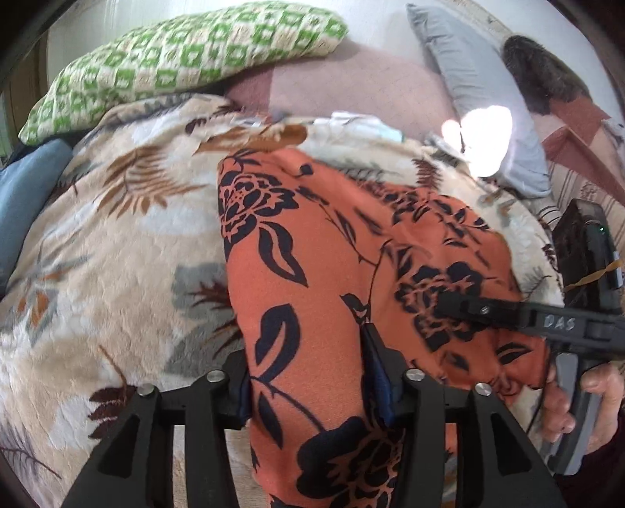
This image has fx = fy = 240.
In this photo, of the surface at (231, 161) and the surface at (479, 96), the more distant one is the surface at (479, 96).
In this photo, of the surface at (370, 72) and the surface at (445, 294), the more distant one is the surface at (370, 72).
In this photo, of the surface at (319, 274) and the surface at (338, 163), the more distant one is the surface at (338, 163).
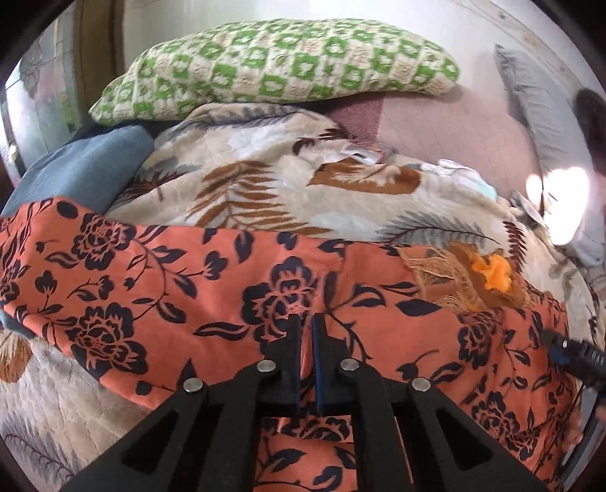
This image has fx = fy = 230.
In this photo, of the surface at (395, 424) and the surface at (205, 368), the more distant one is the surface at (205, 368).
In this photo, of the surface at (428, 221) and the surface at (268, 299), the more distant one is the surface at (428, 221).
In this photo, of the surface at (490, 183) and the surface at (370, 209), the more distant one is the surface at (490, 183).
